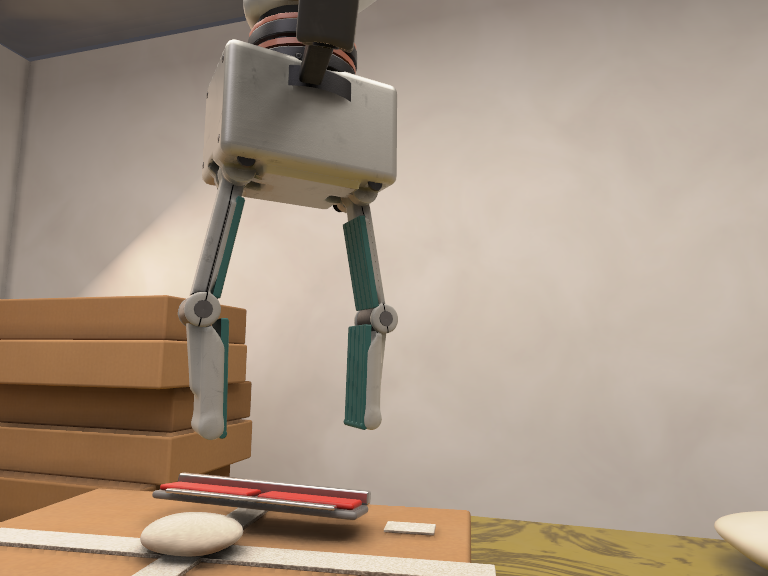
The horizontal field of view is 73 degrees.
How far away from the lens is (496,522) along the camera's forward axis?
1.072m

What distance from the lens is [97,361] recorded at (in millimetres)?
1001

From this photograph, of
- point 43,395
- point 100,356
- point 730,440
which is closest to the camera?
point 100,356

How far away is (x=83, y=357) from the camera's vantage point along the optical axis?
101.2 cm

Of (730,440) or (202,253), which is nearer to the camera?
(202,253)

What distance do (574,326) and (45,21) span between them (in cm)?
269.1

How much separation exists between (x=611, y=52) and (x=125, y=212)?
1.877 meters

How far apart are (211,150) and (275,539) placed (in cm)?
38.2

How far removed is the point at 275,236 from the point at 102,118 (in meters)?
1.005

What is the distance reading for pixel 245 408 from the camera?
128.8cm

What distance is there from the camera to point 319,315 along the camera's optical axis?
181.6 cm

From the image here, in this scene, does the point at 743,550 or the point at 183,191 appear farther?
the point at 183,191

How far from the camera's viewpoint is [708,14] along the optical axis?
1588 millimetres

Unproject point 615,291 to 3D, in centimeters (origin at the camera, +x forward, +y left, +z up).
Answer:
(155.9, -69.1, -1.0)

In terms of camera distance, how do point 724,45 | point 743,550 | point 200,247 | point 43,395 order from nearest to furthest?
point 743,550 → point 43,395 → point 724,45 → point 200,247

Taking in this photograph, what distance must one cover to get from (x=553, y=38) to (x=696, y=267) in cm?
85.9

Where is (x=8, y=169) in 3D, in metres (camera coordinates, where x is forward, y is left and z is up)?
(2.269, 1.631, 0.515)

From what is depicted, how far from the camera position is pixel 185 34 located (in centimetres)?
214.6

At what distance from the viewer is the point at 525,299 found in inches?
64.12

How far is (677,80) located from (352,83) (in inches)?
65.74

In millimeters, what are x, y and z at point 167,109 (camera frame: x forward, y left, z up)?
(2122, 879, 725)

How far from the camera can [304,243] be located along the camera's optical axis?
73.58 inches

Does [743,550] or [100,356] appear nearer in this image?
[743,550]
